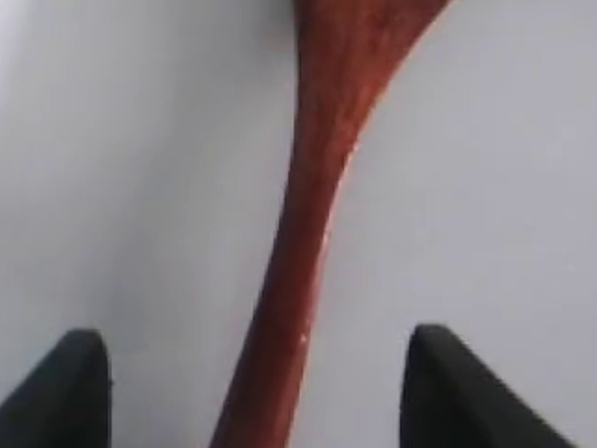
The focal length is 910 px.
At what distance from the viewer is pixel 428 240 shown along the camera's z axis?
0.16 metres

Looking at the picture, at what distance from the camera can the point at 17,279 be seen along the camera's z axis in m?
0.15

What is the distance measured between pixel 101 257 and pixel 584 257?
8.4cm

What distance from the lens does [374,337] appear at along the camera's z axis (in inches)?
6.42

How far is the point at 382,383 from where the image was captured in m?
0.17

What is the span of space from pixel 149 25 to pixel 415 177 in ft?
0.17

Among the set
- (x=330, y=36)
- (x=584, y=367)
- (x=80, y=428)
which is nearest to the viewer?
(x=80, y=428)

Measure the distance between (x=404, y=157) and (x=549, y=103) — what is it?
0.03 m

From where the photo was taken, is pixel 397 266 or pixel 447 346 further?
pixel 397 266

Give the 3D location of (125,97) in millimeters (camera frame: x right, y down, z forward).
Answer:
(-29, -21, 151)

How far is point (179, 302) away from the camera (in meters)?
0.16

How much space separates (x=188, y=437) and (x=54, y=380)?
0.210ft

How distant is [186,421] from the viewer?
16.2 centimetres

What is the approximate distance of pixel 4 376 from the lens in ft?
0.52

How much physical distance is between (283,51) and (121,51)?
0.03 metres

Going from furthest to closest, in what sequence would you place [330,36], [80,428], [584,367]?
[584,367]
[330,36]
[80,428]

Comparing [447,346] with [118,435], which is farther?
[118,435]

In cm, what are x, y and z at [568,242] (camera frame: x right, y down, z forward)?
(4.7, 0.3, 16.4)

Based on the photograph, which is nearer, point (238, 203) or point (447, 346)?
point (447, 346)

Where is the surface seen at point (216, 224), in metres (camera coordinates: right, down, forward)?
(-0.014, 0.000, 0.157)

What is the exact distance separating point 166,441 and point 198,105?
59 millimetres

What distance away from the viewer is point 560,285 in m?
0.17

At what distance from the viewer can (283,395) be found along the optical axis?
0.15 meters
